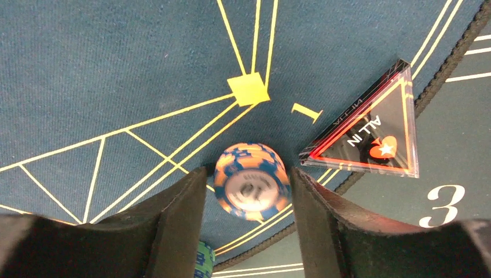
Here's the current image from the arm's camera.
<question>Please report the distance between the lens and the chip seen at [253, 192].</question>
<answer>13.1 centimetres</answer>
